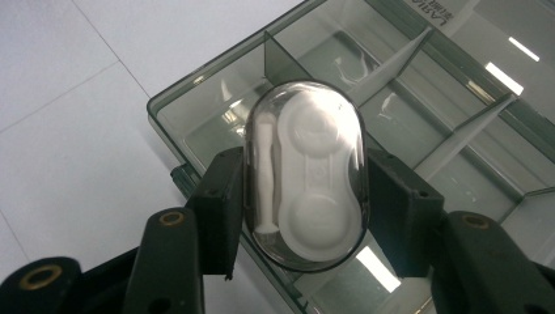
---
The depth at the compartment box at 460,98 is 6.6 inches.
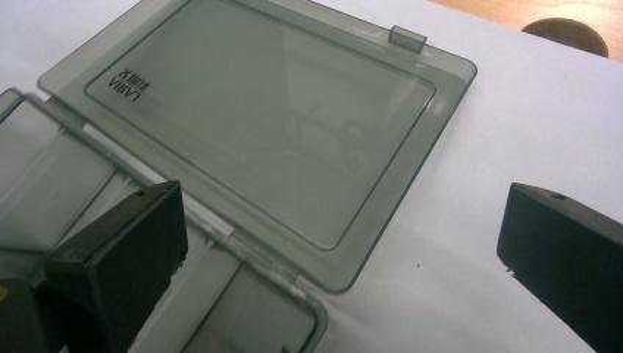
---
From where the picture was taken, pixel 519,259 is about 3.4 inches away.
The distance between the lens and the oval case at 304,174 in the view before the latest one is 3.1 inches.
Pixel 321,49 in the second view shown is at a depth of 7.6 inches.
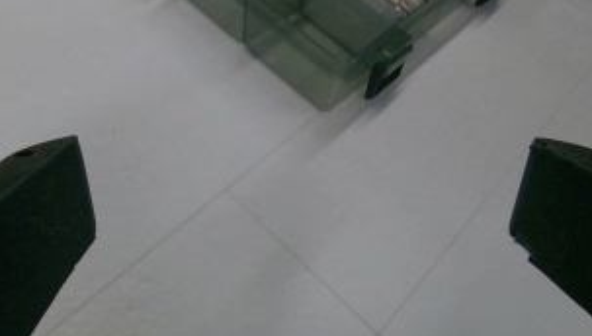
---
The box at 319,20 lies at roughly 10.1 inches from the camera.
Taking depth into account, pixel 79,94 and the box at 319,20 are 5.6 inches apart.
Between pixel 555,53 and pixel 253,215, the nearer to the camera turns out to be pixel 253,215.
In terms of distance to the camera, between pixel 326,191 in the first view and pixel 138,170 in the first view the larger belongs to pixel 138,170 in the first view.
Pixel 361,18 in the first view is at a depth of 7.4 inches.
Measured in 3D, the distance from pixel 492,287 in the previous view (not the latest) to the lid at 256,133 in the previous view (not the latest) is 5.5 inches.
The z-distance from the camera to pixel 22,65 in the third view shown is 8.6 inches.
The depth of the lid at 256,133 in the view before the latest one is 7.2 inches.
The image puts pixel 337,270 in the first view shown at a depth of 5.4 inches.
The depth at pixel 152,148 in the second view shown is 7.3 inches.
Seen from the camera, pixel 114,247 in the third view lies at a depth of 7.0 inches.
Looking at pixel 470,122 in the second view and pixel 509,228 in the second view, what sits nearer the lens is pixel 509,228 in the second view.
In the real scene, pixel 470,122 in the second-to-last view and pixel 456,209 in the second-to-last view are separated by 1.9 inches, point to point.
